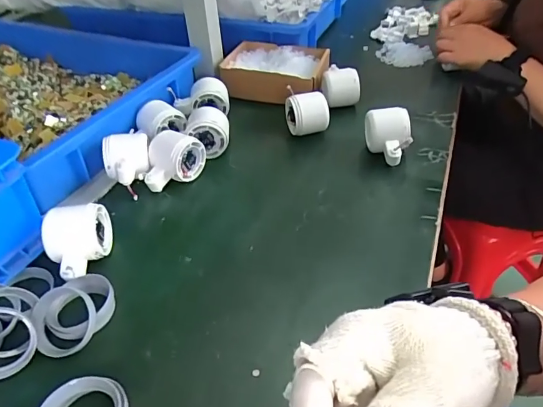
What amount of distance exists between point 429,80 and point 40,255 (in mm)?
756

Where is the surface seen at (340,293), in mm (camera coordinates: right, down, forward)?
(72, 93, 442)

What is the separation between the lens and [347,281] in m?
0.454

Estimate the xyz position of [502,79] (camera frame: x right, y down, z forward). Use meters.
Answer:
(0.393, -0.211, 0.710)

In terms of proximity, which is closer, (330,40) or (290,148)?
(290,148)

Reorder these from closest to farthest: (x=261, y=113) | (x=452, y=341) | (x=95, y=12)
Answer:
(x=452, y=341) < (x=261, y=113) < (x=95, y=12)

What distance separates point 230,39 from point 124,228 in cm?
52.3

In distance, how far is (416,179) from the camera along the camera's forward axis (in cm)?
56.0

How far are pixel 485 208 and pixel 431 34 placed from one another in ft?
1.509

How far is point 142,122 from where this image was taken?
623 mm

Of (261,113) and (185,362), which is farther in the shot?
(261,113)

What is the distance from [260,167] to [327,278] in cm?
20.8

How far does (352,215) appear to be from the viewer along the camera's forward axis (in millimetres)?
526

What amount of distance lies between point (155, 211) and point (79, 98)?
312mm

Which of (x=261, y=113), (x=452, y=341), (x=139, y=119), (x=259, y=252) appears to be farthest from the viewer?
(x=261, y=113)

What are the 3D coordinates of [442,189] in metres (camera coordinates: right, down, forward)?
(0.220, -0.018, 0.539)

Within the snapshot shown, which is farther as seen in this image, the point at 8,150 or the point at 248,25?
the point at 248,25

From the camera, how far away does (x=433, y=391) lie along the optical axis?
192mm

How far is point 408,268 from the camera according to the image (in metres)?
0.450

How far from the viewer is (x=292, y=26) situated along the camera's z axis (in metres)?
0.838

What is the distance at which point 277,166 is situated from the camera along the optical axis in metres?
0.606

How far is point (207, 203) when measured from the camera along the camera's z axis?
0.545 m

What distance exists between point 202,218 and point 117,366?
0.197 metres
